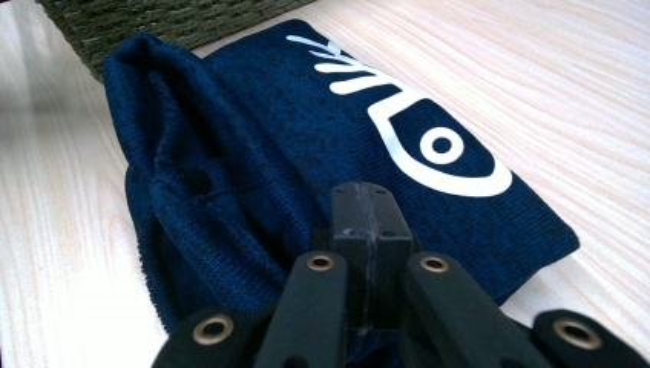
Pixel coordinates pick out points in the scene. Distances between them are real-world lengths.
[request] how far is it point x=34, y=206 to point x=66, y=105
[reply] 10.7 cm
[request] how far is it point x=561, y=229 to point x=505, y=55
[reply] 19.6 cm
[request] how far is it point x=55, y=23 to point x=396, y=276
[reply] 30.1 cm
